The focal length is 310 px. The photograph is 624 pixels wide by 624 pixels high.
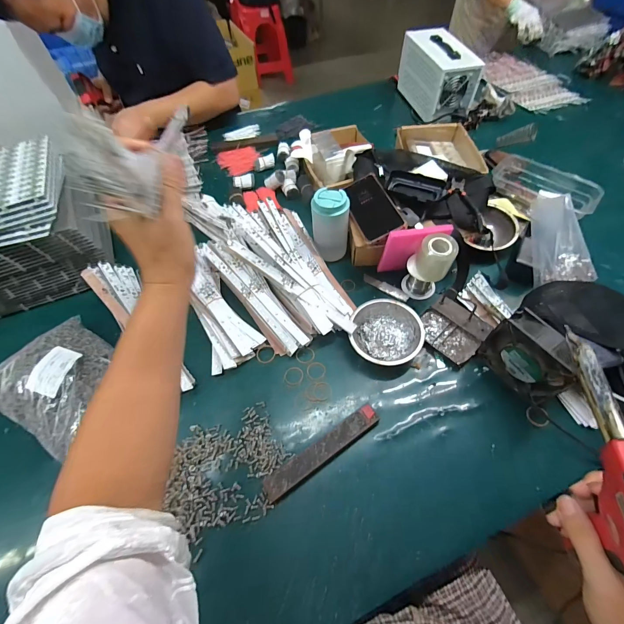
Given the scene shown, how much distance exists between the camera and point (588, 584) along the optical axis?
0.223 meters

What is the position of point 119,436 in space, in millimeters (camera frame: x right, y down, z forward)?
(-166, 108, 272)

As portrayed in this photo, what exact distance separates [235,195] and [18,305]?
47.8 cm

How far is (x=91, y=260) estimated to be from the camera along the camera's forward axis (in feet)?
1.971

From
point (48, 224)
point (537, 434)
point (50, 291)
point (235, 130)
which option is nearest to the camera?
point (537, 434)

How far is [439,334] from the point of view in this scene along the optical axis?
0.542 metres

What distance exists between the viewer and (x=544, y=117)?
3.163 feet

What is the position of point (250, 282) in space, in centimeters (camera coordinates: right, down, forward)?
(-11.5, -5.6, 58.9)

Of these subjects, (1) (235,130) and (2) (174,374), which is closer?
(2) (174,374)

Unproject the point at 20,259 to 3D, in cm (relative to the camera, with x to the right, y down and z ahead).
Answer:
(-50.2, -9.0, 55.6)

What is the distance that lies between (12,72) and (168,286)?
1.849m

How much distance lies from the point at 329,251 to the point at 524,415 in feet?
1.493

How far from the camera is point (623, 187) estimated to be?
34.94 inches

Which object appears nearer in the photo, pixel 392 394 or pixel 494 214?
pixel 392 394

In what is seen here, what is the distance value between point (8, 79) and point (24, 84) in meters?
0.049

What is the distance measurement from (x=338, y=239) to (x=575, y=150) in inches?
35.72

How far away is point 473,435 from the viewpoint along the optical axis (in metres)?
0.460

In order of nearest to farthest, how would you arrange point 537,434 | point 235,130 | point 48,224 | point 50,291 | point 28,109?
point 537,434 → point 48,224 → point 50,291 → point 235,130 → point 28,109

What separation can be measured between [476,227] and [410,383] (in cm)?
30.9

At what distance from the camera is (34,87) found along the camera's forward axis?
4.743 feet

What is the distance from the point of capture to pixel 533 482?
0.443 meters

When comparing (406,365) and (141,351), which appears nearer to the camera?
(141,351)

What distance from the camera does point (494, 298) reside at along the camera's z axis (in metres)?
0.542
